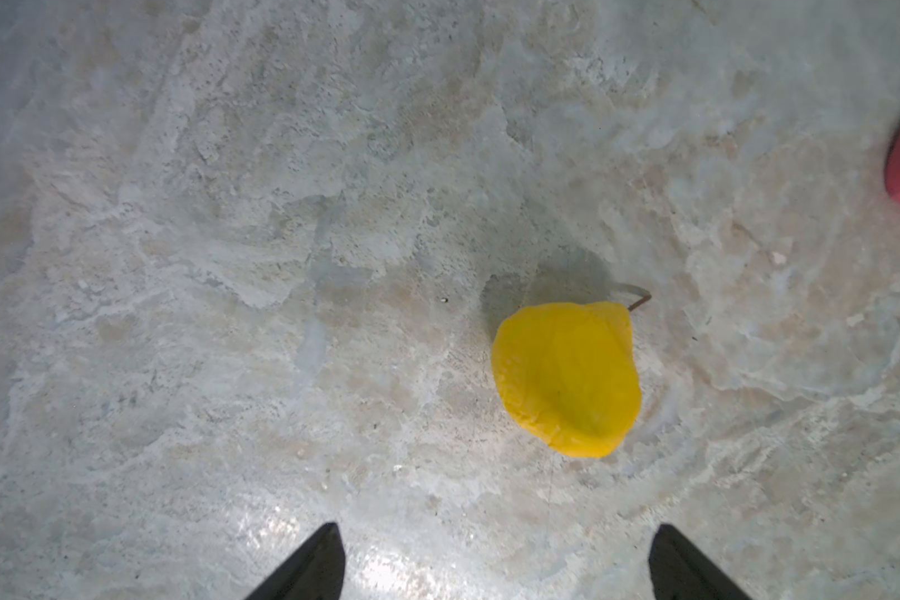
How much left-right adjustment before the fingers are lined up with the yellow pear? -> The sideways correction needed to align the end effector with the yellow pear is 0.024 m to the right.
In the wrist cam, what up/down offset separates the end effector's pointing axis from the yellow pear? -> The up/down offset of the yellow pear from the tool axis, in the gripper's own frame, is 0.020 m up.
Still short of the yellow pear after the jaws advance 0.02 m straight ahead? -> yes
